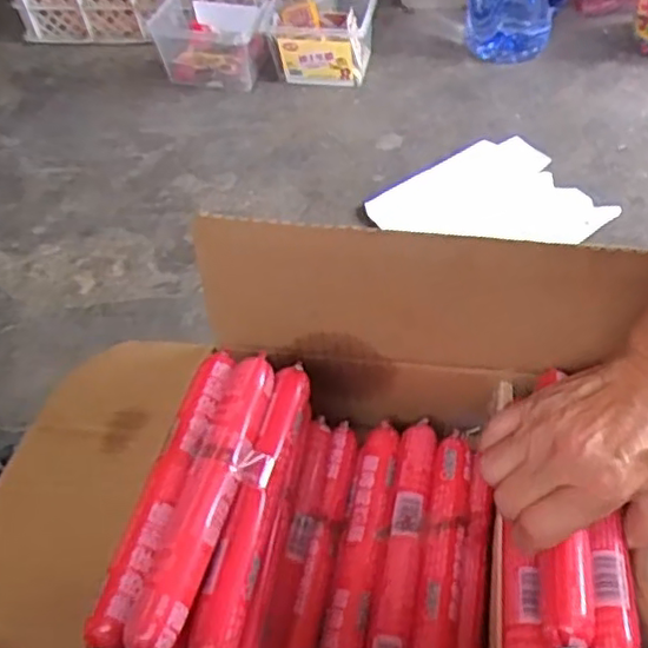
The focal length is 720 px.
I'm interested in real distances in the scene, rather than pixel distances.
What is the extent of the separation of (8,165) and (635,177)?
38.00 inches

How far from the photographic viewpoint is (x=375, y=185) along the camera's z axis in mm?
1126

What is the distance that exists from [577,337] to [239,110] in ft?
3.093

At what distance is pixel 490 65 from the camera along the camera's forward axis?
1325 mm

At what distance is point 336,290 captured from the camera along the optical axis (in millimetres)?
454

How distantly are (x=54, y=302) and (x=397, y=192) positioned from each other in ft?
1.631

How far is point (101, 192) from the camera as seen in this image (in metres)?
1.135

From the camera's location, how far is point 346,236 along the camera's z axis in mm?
424

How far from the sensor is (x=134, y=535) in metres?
0.393

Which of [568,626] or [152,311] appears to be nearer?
[568,626]

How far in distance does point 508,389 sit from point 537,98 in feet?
3.049

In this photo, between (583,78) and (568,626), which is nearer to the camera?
(568,626)

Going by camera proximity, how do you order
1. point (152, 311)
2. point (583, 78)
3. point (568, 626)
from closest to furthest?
point (568, 626)
point (152, 311)
point (583, 78)

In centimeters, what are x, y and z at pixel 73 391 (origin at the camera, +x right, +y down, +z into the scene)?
(-16.5, 4.4, 51.9)

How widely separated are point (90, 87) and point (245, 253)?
962mm

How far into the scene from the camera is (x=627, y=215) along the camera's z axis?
3.351 feet

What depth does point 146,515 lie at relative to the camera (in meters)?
0.399

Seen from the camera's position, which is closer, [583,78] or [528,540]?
[528,540]

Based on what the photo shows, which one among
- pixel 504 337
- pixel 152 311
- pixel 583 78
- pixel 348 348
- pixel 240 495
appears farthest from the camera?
pixel 583 78

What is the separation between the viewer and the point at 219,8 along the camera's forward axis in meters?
1.286

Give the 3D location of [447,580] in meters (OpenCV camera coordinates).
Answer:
(0.076, 0.155, 0.440)

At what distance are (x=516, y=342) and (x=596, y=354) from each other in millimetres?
51

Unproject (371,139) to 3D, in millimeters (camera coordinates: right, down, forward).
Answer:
(83, -313, 1209)
